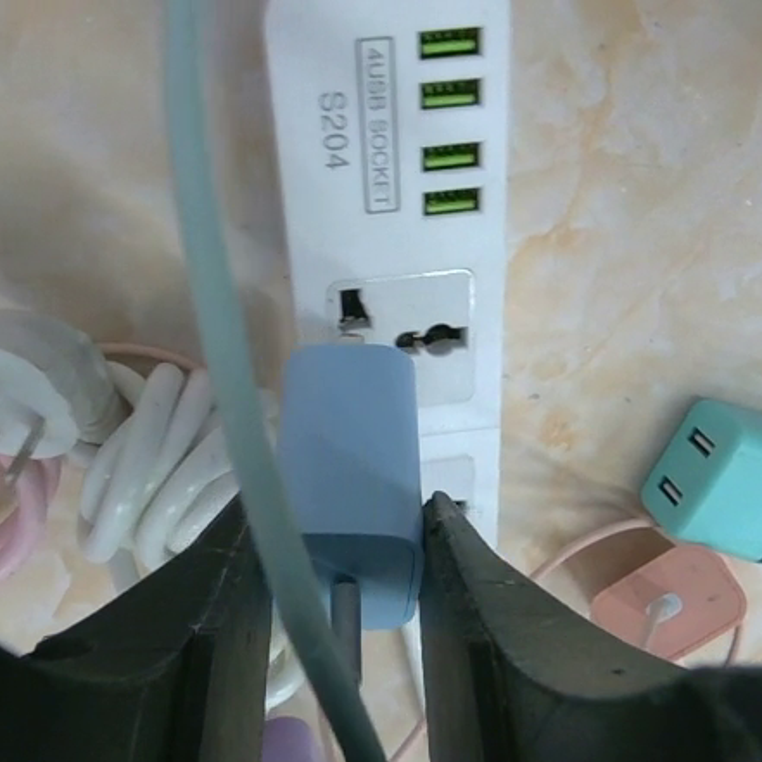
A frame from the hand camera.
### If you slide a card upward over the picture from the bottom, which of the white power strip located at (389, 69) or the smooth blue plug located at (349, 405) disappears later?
the white power strip

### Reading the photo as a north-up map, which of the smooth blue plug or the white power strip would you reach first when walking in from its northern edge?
the white power strip

